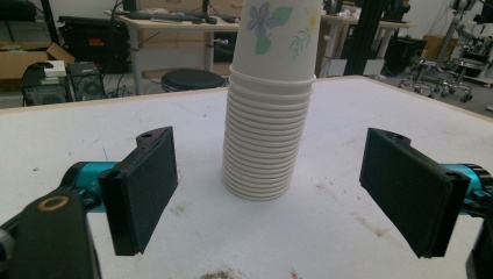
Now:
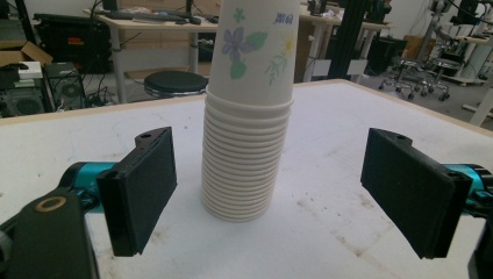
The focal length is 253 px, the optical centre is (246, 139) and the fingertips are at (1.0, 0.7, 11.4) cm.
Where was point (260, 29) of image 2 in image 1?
[285, 4]
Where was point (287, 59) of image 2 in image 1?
[311, 35]
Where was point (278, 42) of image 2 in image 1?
[303, 17]
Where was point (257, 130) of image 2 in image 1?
[280, 106]
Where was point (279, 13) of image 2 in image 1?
out of view
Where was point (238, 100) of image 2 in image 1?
[263, 75]
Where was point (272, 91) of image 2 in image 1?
[296, 66]
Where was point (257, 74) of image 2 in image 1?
[281, 50]
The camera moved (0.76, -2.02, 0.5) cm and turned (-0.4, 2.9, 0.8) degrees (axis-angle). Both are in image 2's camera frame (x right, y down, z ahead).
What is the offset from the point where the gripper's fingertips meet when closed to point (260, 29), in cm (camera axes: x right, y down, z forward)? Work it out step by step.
Same point in image 1: (285, 4)
Lens distortion: small
Corrected for the turn = (285, 4) rotated by (0.4, -2.9, -0.8) degrees = (270, 2)
Shift in y = 2 - 29 = -27 px
Pixels from centre = 2 - 139 = -137 px
Depth = (focal length * move down - pixels from centre * move ahead) / shift = (253 * (-2.02) - (-137) * 0.5) / (-27) = (-511.06 - (-68.5)) / (-27) = -442.56 / (-27) = 16.4 cm
Right of the camera = (x - centre x) * depth / focal length = (260 - 246) * 16.4 / 253 = 0.9 cm
Down from the camera = (y - centre y) * depth / focal length = (29 - 139) * 16.4 / 253 = -7.1 cm
Offset = (right, down, depth) - fingertips = (0.9, -7.1, 16.4) - (1.0, 0.7, 11.4) = (-0.1, -7.8, 5.0) cm
Between the fingers? no
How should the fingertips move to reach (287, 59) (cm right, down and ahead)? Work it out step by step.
Same point in image 1: (311, 35)
Lens distortion: small
Corrected for the turn = (311, 35) rotated by (0.4, -2.9, -0.8) degrees = (296, 33)
Shift in y = 33 - 59 = -26 px
Pixels from centre = 33 - 139 = -106 px
Depth = (focal length * move down - pixels from centre * move ahead) / shift = (253 * (-2.02) - (-106) * 0.5) / (-26) = (-511.06 - (-53)) / (-26) = -458.06 / (-26) = 17.6 cm
Right of the camera = (x - centre x) * depth / focal length = (287 - 246) * 17.6 / 253 = 2.9 cm
Down from the camera = (y - centre y) * depth / focal length = (59 - 139) * 17.6 / 253 = -5.6 cm
Offset = (right, down, depth) - fingertips = (2.9, -5.6, 17.6) - (1.0, 0.7, 11.4) = (1.9, -6.3, 6.2) cm
Between the fingers? no
